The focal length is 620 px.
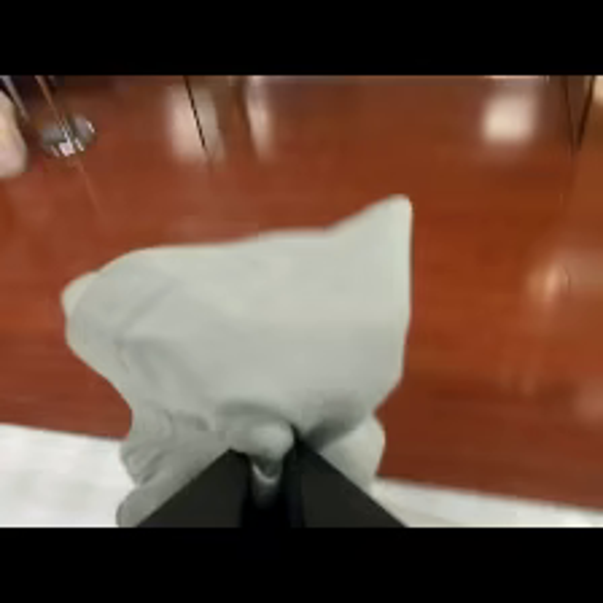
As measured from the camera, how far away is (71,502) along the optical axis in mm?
696

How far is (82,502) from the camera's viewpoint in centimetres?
69.4

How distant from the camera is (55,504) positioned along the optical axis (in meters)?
0.697

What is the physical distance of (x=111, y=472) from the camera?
2.323 ft
